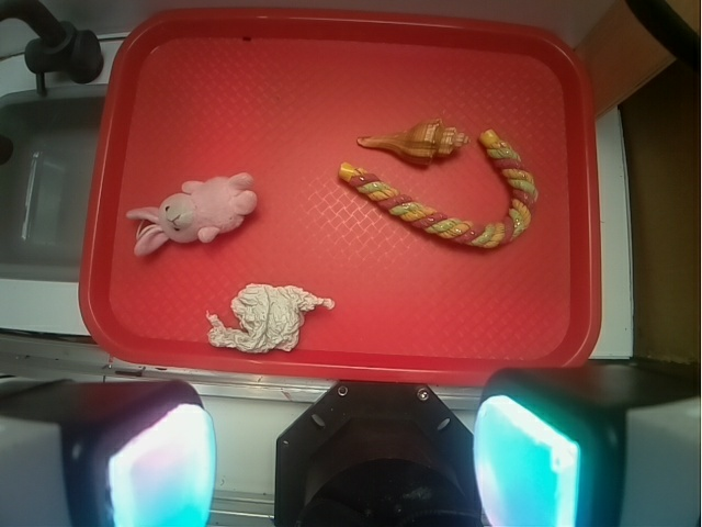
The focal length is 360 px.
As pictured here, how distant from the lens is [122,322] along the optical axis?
0.294 m

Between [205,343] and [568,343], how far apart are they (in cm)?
29.1

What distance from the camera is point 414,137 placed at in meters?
0.290

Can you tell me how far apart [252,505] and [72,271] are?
250mm

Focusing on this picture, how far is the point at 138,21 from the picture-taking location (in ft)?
1.045

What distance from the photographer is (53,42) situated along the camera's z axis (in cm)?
27.9

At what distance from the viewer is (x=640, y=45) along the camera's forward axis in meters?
0.241

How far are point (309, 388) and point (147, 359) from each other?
12.9 centimetres

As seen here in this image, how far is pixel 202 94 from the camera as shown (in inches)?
12.26

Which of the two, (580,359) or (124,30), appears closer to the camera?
(580,359)

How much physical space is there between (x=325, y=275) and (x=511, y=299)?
0.151 m

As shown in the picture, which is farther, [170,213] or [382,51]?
[382,51]

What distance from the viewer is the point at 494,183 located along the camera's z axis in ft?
0.971

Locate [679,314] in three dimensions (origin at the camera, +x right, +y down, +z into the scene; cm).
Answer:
(26.2, 3.5, 24.8)

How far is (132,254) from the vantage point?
299mm

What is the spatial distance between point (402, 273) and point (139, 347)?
0.216 metres

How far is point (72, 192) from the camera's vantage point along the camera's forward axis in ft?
1.029

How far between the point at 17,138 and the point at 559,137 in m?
0.503

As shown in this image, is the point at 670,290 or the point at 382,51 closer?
the point at 670,290

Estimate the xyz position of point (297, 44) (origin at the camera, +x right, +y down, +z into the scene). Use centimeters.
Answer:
(-3.2, -20.0, 31.4)

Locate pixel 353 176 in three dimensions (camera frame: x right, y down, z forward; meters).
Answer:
(0.016, -0.075, 0.292)
